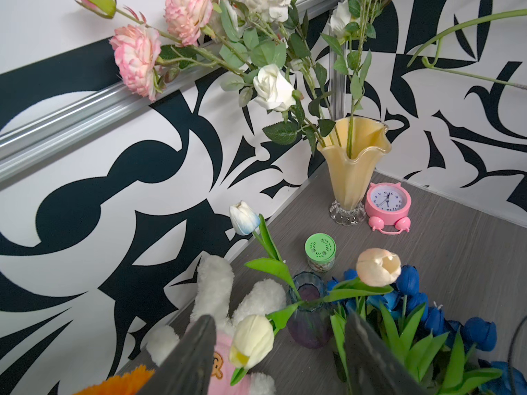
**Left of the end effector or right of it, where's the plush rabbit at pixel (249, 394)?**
Left.

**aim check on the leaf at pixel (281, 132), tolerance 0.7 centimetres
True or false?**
False.

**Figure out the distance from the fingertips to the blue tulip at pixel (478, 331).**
Roughly 41.7 centimetres.

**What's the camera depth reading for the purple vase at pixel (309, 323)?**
Roughly 36.2 centimetres.

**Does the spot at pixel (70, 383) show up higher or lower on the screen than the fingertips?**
Lower.

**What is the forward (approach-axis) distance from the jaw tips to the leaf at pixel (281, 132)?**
Roughly 28.6 centimetres.

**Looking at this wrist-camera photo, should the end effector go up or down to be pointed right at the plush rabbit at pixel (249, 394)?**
Down.

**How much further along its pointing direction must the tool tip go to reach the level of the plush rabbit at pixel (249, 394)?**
Roughly 12.7 centimetres.

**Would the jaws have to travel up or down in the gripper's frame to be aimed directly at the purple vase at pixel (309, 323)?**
Down.

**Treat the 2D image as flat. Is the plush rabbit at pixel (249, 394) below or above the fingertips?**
Below.

